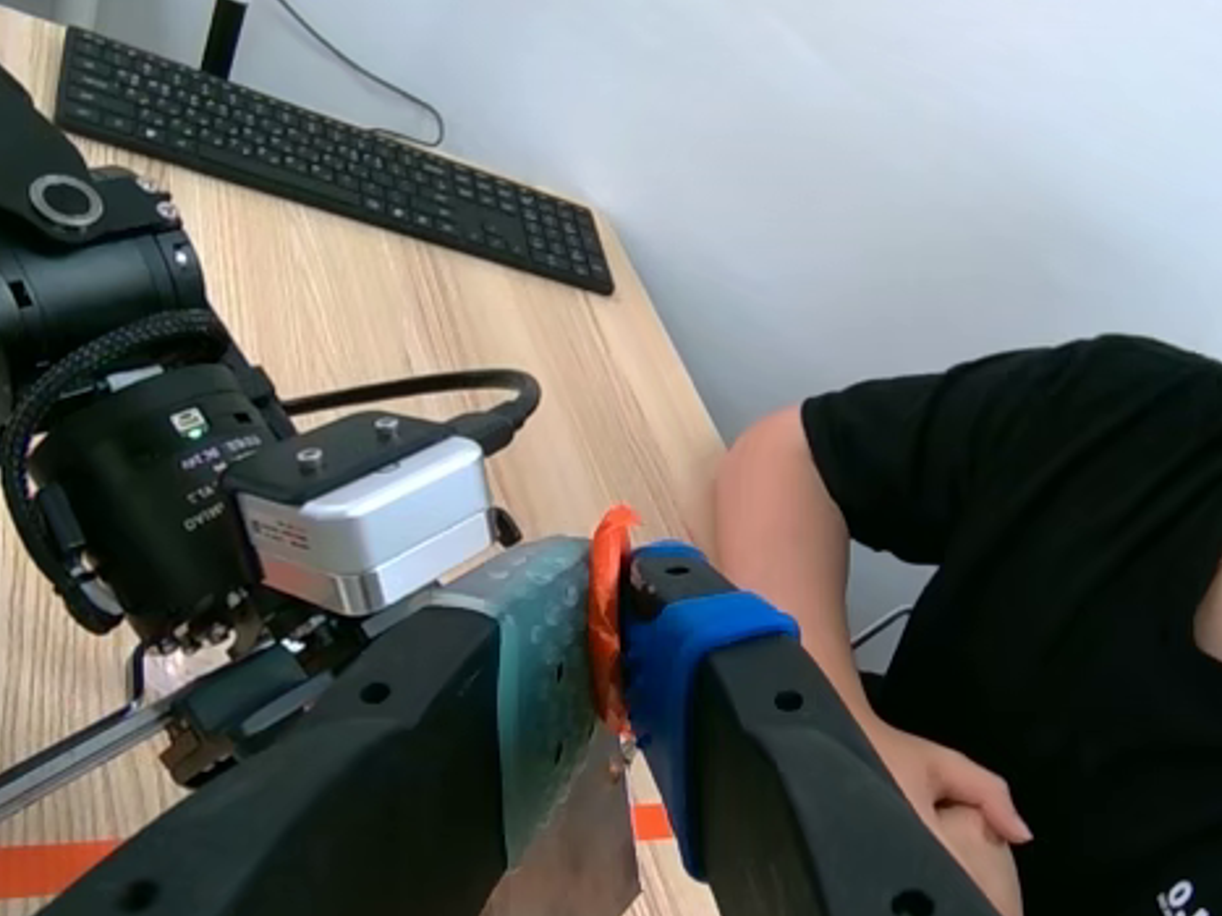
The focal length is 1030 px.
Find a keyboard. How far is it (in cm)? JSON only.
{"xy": [126, 98], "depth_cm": 68.8}
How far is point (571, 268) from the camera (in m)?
0.862
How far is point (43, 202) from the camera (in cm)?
25.2
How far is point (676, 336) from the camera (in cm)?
102.4
